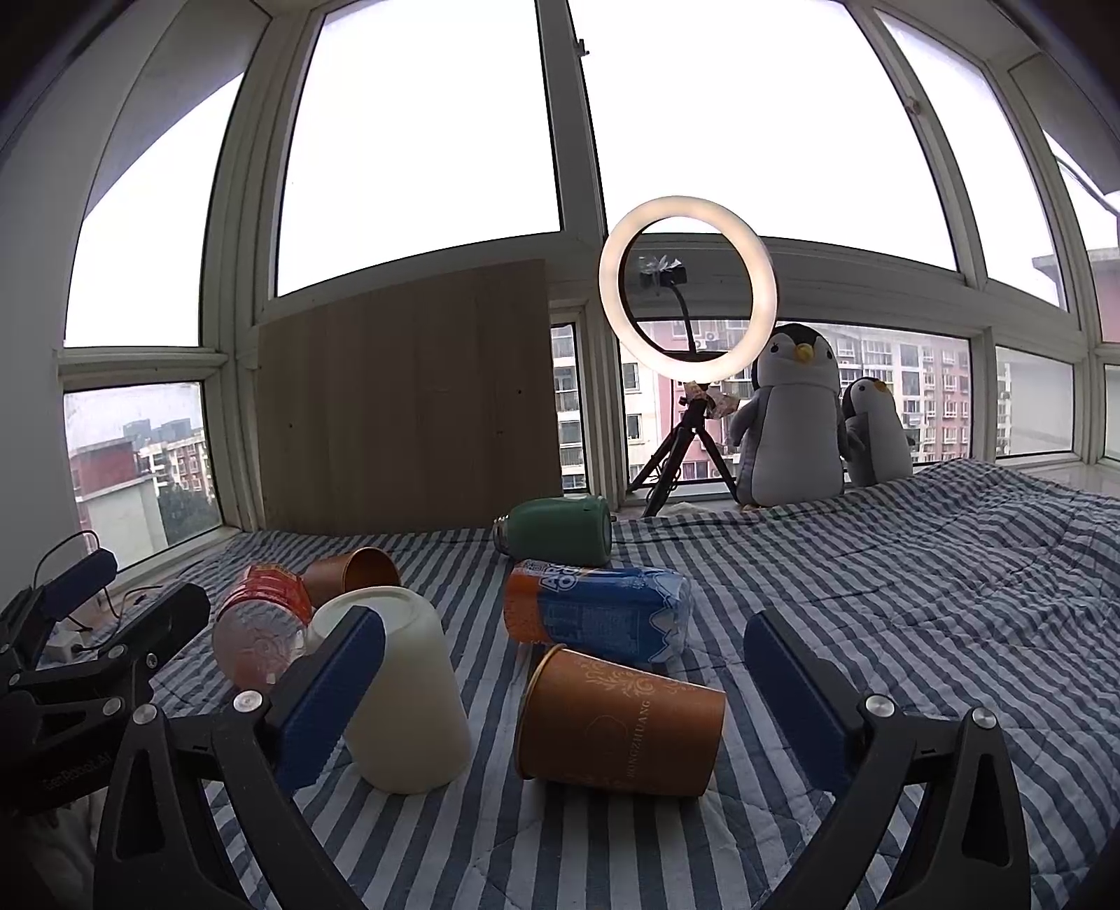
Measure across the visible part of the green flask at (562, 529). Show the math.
True size ≈ 13.2 cm
Opposite edges: (493, 526), (611, 532)
Size in pixels = √((611 − 493)² + (532 − 526)²) = 118 px
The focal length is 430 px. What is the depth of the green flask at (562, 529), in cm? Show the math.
Depth = focal length × true size / size in pixels = 430 × 13.2 / 118 = 48.1 cm
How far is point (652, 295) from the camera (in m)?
0.578
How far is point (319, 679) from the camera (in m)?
0.075
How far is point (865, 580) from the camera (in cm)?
32.7
